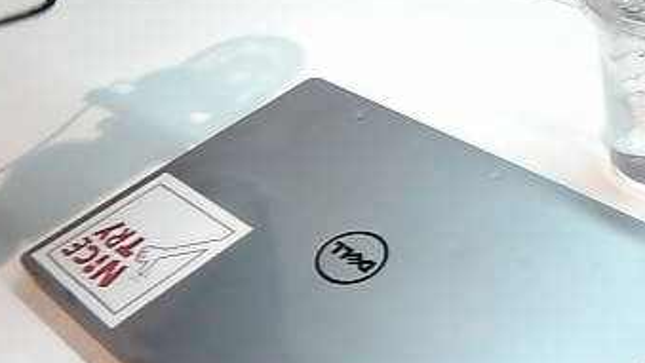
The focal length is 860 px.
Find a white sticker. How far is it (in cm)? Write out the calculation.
Pixel: (160, 234)
Edge pixels: (72, 291), (209, 200)
Size in the image = √((209 − 72)² + (291 − 200)²) = 164 px
Physical size ≈ 9.1 cm
Depth = focal length × physical size / size in the image = 860 × 9.1 / 164 = 47.7 cm
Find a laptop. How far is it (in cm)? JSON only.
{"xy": [333, 268], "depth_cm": 46.8}
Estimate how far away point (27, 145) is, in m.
0.629
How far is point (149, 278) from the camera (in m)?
0.478
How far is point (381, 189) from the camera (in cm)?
51.7
